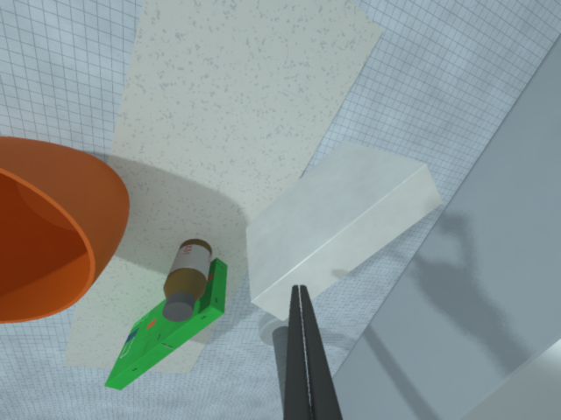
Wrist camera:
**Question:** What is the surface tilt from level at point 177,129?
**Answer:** 0°

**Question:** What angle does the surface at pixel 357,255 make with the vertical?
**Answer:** 90°

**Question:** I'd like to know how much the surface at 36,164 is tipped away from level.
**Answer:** 87°

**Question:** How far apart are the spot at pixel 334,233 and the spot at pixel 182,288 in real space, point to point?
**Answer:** 0.175 m

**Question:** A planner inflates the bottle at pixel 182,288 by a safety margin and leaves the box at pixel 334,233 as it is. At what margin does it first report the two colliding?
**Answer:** 0.062 m

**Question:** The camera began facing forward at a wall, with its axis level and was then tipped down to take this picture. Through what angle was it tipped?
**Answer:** 62°

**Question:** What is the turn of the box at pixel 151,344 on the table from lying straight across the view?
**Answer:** 38°

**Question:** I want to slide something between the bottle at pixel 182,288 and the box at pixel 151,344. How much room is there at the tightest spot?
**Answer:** 0.006 m

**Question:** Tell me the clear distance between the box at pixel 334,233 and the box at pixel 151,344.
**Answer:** 0.070 m

